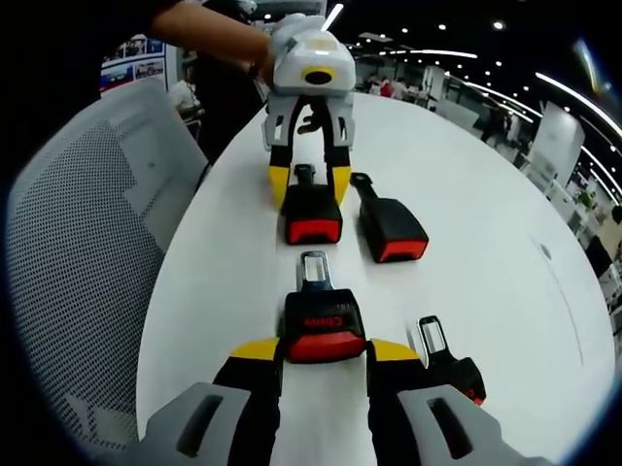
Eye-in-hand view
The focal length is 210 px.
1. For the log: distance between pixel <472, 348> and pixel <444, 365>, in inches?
About 2.4 in
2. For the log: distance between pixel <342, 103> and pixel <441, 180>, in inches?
About 9.7 in
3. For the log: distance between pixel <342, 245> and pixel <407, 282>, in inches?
About 2.9 in
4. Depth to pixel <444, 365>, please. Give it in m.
About 0.101 m
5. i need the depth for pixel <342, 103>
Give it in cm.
About 19.1 cm
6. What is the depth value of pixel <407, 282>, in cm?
About 17.4 cm
